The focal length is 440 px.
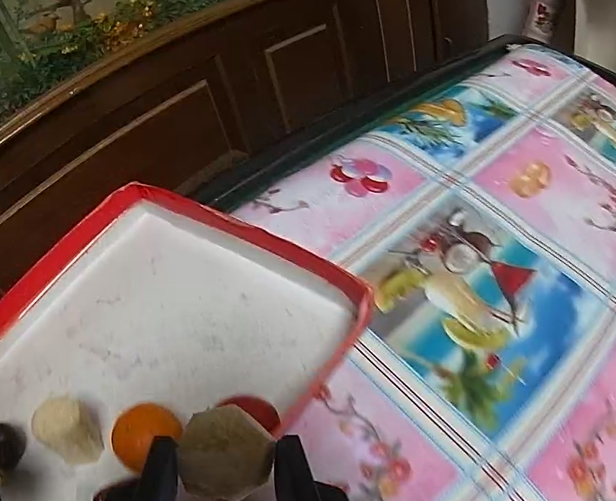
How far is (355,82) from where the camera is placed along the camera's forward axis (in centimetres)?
137.1

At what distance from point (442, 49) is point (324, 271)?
137.5 centimetres

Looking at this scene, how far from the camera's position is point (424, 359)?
22.8cm

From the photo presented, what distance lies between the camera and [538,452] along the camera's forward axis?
18.1cm

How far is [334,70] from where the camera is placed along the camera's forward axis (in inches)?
50.58

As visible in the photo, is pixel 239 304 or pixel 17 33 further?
pixel 17 33

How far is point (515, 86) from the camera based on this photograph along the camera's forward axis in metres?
0.40

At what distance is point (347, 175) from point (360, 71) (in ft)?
3.84

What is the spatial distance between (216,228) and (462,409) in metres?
0.18

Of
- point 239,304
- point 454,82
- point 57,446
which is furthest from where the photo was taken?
point 454,82

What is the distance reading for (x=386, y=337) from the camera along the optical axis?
240mm

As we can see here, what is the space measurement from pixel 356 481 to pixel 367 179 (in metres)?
0.21

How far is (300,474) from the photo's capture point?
0.09 metres

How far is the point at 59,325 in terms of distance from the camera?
10.38 inches

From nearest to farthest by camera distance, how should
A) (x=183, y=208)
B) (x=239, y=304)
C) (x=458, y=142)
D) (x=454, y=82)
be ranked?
(x=239, y=304), (x=183, y=208), (x=458, y=142), (x=454, y=82)

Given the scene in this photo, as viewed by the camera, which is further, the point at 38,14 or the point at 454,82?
the point at 38,14

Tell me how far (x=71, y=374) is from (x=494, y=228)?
29.0cm

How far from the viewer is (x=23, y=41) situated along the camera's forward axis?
0.72 metres

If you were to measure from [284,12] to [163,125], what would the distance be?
0.45 m

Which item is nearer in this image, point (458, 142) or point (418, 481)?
point (418, 481)

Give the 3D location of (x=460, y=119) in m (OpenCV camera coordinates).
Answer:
(0.137, -0.119, 0.367)

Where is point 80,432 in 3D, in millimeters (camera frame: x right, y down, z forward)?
(-109, 86, 180)

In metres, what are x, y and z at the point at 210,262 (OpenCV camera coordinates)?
(-0.063, 0.007, 0.284)
